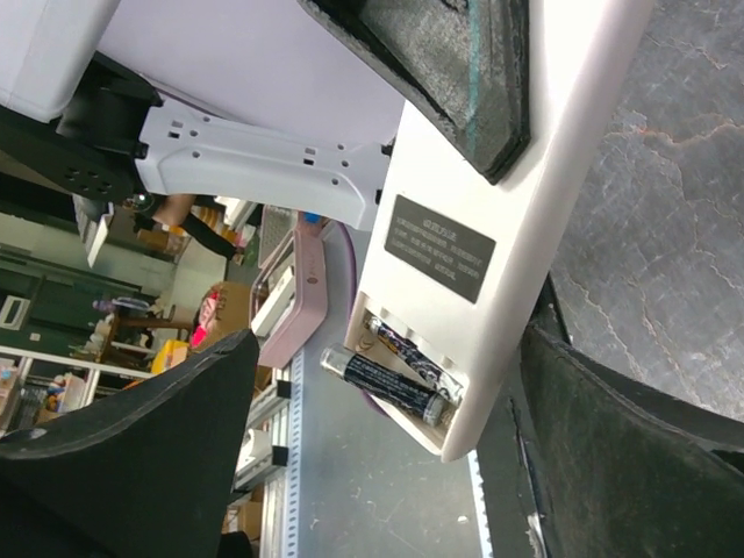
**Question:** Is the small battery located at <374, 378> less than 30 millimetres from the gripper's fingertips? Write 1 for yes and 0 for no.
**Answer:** 1

